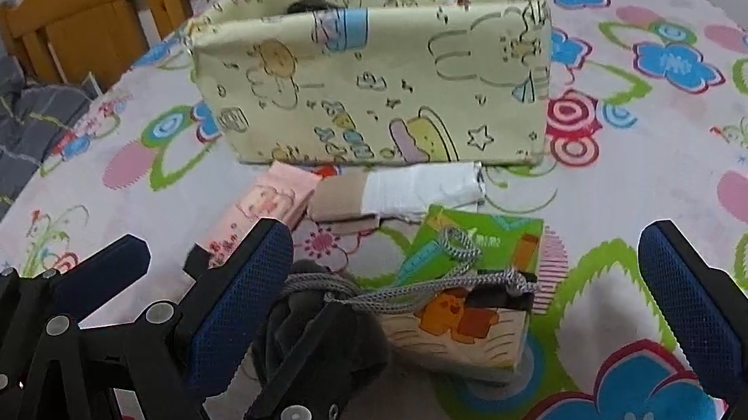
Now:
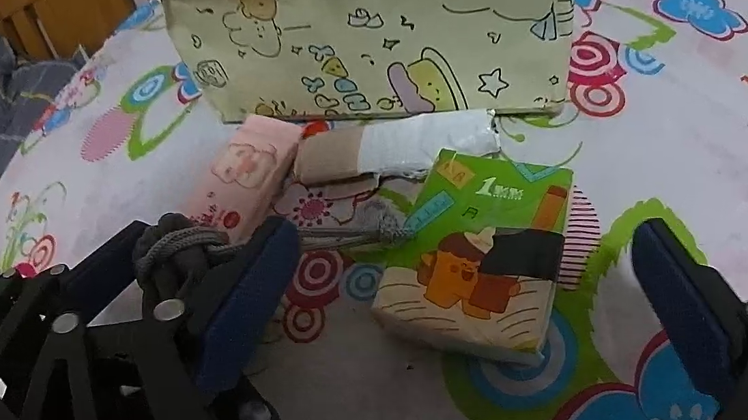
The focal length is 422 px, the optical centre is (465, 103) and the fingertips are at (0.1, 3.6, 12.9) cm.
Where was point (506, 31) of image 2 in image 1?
[491, 95]
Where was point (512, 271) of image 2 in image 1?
[492, 305]
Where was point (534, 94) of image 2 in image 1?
[515, 147]
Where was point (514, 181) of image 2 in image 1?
[493, 230]
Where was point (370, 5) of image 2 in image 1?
[376, 70]
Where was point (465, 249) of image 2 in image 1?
[452, 288]
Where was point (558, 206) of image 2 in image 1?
[531, 250]
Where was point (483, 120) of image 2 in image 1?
[470, 172]
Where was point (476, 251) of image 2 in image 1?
[462, 290]
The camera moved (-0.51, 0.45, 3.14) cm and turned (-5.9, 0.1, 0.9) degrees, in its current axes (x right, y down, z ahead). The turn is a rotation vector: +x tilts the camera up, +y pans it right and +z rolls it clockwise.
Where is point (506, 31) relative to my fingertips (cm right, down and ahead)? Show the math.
In image 1: (491, 95)
Lens distortion: small
With the camera's turn undone = (491, 95) rotated by (5.9, -0.1, -0.9) degrees = (490, 51)
Shift in y = 51 - 31 = 20 px
Pixels from centre = 51 - 103 = -52 px
Depth = (focal length · move down - pixels from centre · move ahead) / shift = (422 · 0.45 - (-52) · 3.14) / 20 = (189.9 - (-163.28)) / 20 = 353.18 / 20 = 17.7 cm
Right of the camera = (x - centre x) · depth / focal length = (506 - 465) · 17.7 / 422 = 1.7 cm
Down from the camera = (y - centre y) · depth / focal length = (31 - 103) · 17.7 / 422 = -3.0 cm
From the fingertips = (right, down, depth) - fingertips = (1.7, -3.0, 17.7) - (0.1, 3.6, 12.9) = (1.6, -6.6, 4.8) cm
Would closing now pinch that exact spot? no
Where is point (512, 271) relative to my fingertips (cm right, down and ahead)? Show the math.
In image 1: (492, 305)
Lens distortion: too large to triangulate
Depth by eye ≈ 12.1 cm
Right of the camera ≈ 1.5 cm
Down from the camera ≈ 5.1 cm
From the fingertips = (right, down, depth) - fingertips = (1.5, 5.1, 12.1) - (0.1, 3.6, 12.9) = (1.4, 1.5, -0.8) cm
Would closing now pinch that exact spot? maybe
